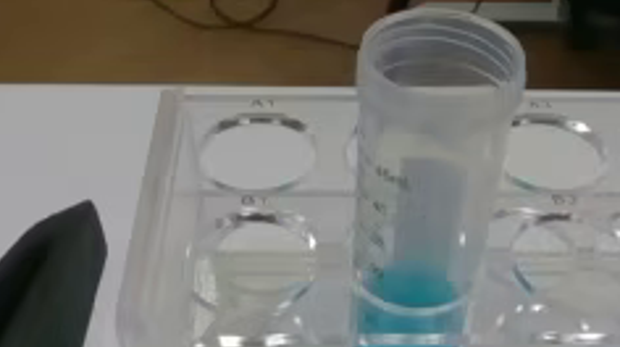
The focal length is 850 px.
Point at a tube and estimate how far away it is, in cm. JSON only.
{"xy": [424, 230], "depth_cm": 16.6}
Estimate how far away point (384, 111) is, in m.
0.147
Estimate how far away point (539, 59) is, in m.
1.576
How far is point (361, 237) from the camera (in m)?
0.177
